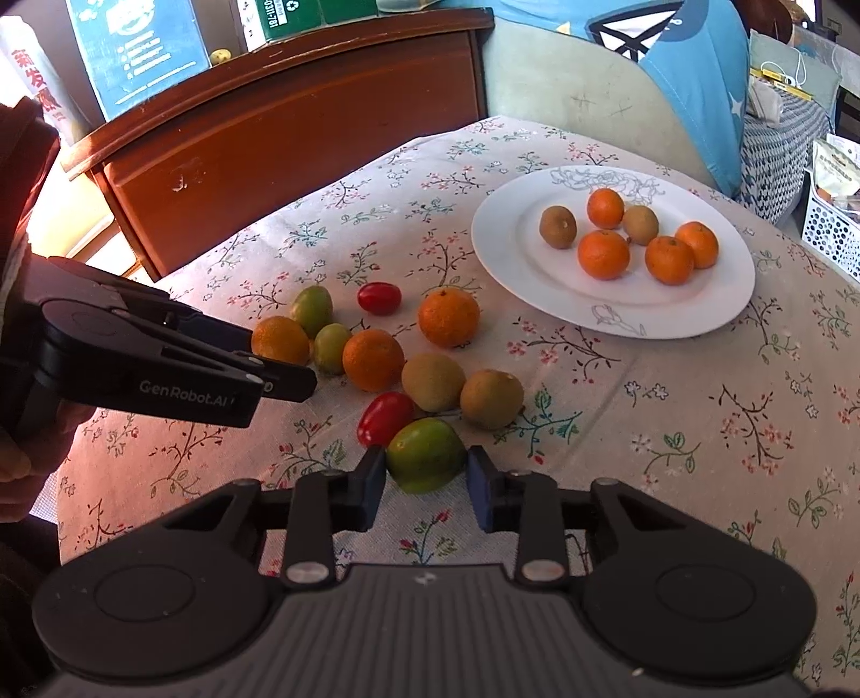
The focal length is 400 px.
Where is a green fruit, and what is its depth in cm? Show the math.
Pixel: (425, 456)
Edge pixels: (391, 476), (457, 435)
Size in pixels = √((457 - 391)² + (476 - 435)²) = 78 px
True size ≈ 2.7 cm
Depth = focal length × true size / size in pixels = 400 × 2.7 / 78 = 13.8 cm
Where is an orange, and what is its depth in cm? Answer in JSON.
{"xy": [604, 253], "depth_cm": 21.1}
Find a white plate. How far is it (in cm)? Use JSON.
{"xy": [628, 306], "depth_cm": 20.4}
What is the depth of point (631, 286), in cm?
21.6
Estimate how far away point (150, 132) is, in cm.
25.3
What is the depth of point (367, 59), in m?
0.329
